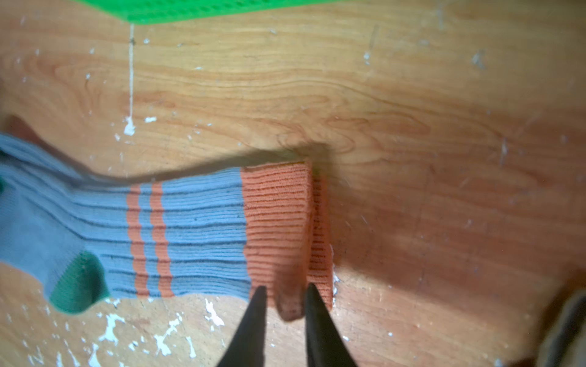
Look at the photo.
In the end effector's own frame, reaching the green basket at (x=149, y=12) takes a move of 3 inches to the left, 5 inches up and 4 inches forward.
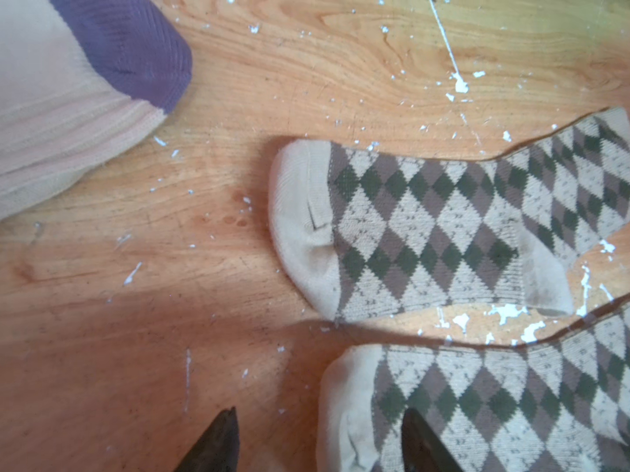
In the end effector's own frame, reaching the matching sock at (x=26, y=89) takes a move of 4 inches to the left, 4 inches up and 3 inches forward.
